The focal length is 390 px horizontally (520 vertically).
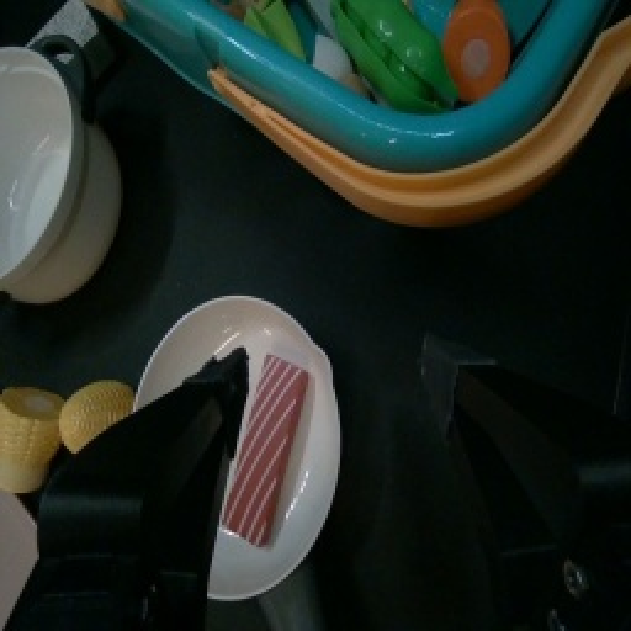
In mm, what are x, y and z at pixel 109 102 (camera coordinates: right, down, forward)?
(-158, -123, 293)

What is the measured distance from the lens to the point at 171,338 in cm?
22.0

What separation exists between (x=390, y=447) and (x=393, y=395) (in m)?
0.021

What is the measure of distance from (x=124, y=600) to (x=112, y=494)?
0.014m

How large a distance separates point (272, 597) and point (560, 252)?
0.203m

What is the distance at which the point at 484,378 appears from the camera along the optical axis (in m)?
0.106

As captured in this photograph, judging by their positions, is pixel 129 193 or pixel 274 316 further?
pixel 129 193

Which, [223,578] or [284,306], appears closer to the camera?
[223,578]

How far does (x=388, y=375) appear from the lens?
8.35 inches

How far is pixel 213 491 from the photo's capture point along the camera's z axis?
0.112 metres

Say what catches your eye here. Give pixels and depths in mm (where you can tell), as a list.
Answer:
- white round vessel (38, 173): 282 mm
- white plate (186, 348): 225 mm
- striped red slice (267, 444): 211 mm
- teal basket (373, 112)

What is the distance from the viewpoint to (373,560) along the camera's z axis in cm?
19.9

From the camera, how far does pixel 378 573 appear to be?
197 millimetres

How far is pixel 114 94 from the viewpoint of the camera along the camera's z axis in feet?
0.964

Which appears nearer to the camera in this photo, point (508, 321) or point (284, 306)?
point (508, 321)

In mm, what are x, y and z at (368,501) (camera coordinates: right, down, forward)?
(28, 73, 204)

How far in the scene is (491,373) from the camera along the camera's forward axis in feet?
0.359

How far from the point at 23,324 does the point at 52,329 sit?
2.8cm
